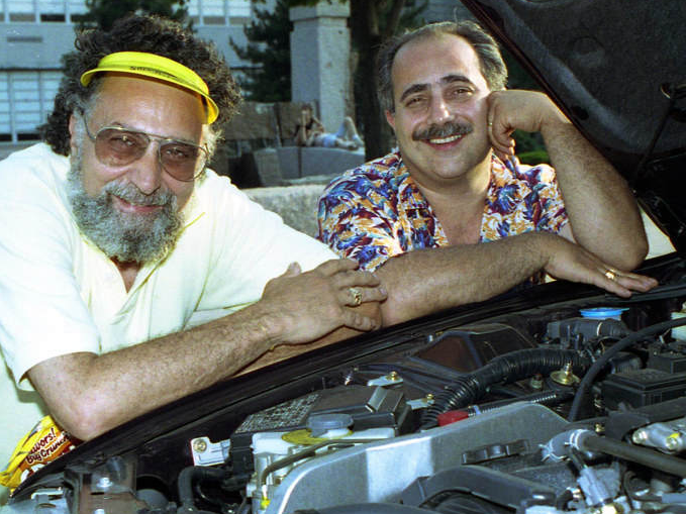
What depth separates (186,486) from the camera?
1.39 meters

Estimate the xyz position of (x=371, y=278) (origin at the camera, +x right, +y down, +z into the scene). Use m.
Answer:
(0.08, 0.06, 2.24)

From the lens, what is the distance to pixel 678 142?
80.5 inches

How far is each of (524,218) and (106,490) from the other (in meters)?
1.96

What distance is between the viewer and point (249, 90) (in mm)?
20807

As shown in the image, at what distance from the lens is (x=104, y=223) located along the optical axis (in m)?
2.07

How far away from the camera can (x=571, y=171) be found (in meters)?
2.61

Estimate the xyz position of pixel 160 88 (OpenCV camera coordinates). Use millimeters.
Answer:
(-500, -461, 2126)

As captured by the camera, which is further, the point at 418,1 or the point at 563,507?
the point at 418,1

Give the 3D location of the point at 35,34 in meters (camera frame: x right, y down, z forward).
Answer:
(-9.17, -6.64, 23.28)

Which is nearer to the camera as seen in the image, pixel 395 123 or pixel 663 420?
pixel 663 420

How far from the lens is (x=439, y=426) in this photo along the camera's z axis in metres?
1.37

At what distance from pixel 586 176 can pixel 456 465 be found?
1.60 metres

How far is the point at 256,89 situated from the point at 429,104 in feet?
60.5

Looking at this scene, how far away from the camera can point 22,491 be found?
4.80ft

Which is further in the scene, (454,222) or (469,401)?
(454,222)

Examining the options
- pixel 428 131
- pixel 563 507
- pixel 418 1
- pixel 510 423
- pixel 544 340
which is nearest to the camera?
pixel 563 507

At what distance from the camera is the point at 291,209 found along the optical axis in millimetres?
6211

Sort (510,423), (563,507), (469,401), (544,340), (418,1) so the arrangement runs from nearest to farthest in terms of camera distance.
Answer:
(563,507) < (510,423) < (469,401) < (544,340) < (418,1)

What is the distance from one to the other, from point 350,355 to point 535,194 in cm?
136

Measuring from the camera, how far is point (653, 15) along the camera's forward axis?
1747 mm

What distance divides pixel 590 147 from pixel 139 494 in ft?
6.27

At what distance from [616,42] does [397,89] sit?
1.11 meters
